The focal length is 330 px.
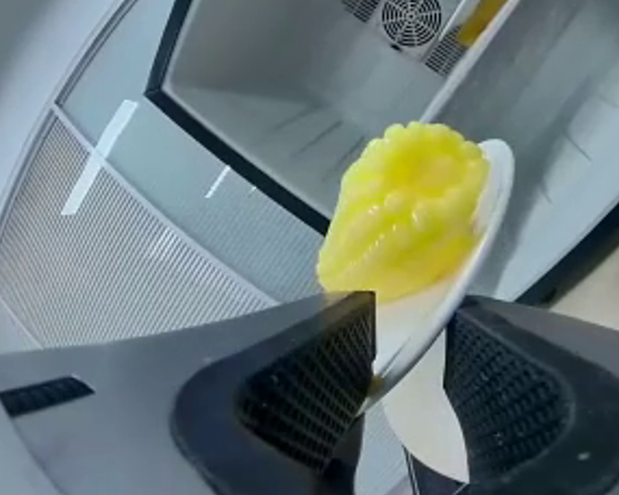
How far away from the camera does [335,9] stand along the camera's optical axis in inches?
14.62

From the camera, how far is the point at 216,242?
1.426 meters

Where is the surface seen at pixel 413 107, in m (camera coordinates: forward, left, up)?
(0.407, -0.140, 0.190)

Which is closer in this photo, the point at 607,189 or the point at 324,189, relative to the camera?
the point at 607,189

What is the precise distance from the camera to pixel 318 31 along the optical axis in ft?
1.304

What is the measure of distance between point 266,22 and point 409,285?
358 mm

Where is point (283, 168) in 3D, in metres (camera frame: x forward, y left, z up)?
(0.316, 0.027, 0.074)

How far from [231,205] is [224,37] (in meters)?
1.106

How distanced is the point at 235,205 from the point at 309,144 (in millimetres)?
1063

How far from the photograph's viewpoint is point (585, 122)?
259mm

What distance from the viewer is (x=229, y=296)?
146.6cm

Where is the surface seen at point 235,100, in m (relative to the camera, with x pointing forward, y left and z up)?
(0.349, 0.089, 0.156)

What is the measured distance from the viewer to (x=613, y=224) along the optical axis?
0.689ft

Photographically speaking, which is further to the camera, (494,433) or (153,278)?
(153,278)

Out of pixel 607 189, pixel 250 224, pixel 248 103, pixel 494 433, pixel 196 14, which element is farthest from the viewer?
pixel 250 224

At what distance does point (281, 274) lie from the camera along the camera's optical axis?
4.627ft

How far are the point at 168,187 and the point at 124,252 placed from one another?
1.221 feet

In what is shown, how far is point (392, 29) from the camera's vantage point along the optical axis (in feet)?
1.145

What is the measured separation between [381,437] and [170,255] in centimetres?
119.6

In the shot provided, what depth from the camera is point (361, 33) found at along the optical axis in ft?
1.237

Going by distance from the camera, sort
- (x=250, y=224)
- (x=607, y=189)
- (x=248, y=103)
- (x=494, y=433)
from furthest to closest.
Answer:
(x=250, y=224) → (x=248, y=103) → (x=607, y=189) → (x=494, y=433)

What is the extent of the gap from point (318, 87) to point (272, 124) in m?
0.139

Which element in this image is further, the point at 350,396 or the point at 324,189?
the point at 324,189
